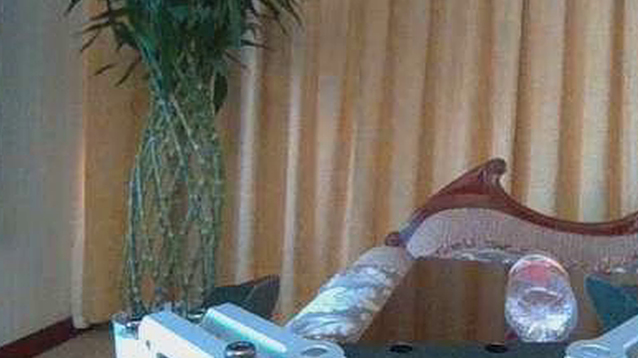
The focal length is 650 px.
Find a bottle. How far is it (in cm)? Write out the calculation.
Pixel: (541, 296)
Opposite edges: (505, 298), (576, 298)
Size in the image = 576 − 505 = 71 px
True size ≈ 6.4 cm
Depth = focal length × true size ÷ size in the image = 650 × 6.4 ÷ 71 = 58.6 cm
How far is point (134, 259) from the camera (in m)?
2.034
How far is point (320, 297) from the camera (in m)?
1.470
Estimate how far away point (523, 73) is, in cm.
258.9
